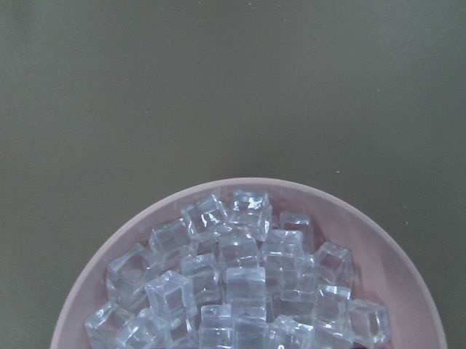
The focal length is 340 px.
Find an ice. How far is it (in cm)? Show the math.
Pixel: (170, 294)
Edge pixels: (160, 276), (186, 319)
Apparent size = sqrt((186 - 160)**2 + (319 - 276)**2) = 50 px
True size ~ 2.9 cm
Depth = focal length * true size / apparent size = 340 * 2.9 / 50 = 19.7 cm
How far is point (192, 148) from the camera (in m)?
0.277
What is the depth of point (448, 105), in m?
0.289
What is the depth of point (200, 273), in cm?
20.7
